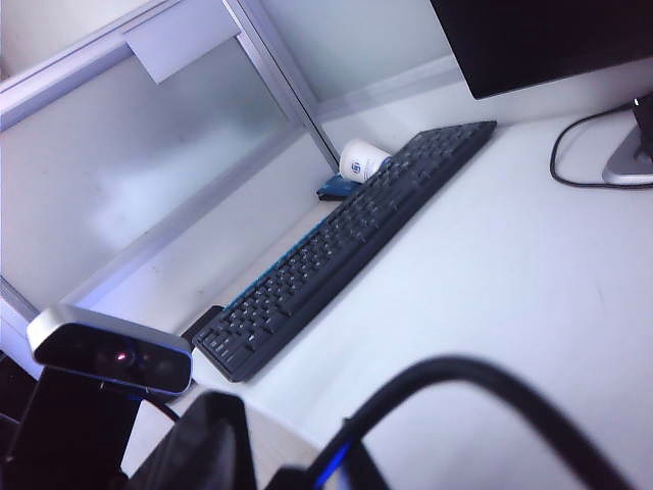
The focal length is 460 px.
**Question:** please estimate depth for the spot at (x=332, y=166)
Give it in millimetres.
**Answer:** I'd estimate 930 millimetres.

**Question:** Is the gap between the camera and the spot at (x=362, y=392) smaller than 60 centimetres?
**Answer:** Yes.

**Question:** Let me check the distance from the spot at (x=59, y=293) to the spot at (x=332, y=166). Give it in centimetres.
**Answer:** Straight line: 52.3 centimetres.

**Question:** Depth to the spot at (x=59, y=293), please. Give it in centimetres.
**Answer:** It's roughly 71.0 centimetres from the lens.

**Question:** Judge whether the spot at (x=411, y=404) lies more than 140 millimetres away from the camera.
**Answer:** Yes.

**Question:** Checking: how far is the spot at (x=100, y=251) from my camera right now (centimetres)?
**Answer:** Depth: 73.6 centimetres.

